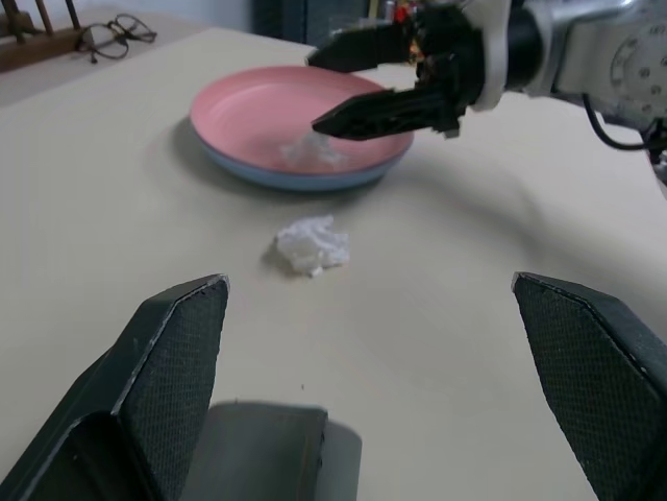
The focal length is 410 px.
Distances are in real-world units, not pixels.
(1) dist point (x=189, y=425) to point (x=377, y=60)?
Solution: approx. 30.9 centimetres
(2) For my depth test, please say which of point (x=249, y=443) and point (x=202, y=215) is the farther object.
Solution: point (x=202, y=215)
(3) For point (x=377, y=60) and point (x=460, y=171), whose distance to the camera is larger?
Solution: point (x=460, y=171)
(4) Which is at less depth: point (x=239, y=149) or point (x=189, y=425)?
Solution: point (x=189, y=425)
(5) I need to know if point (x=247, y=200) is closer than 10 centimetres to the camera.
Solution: no
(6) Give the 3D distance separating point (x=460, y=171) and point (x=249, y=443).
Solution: approx. 28.9 centimetres
